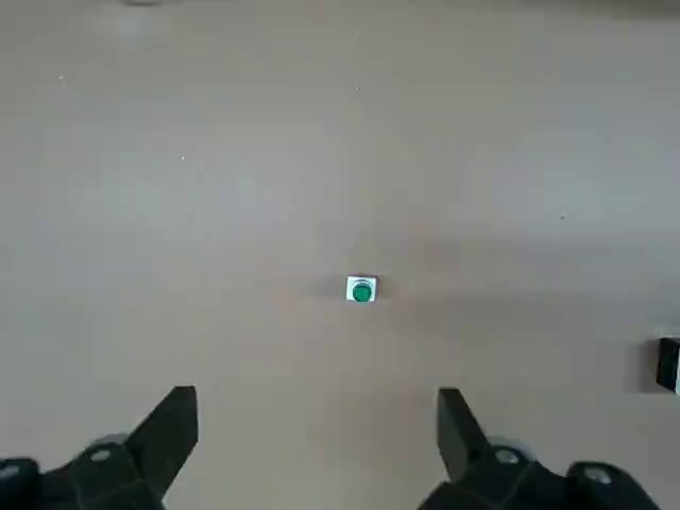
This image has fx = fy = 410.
Would you say the green switch sits under 80 cm away from the camera? Yes or no? -> yes
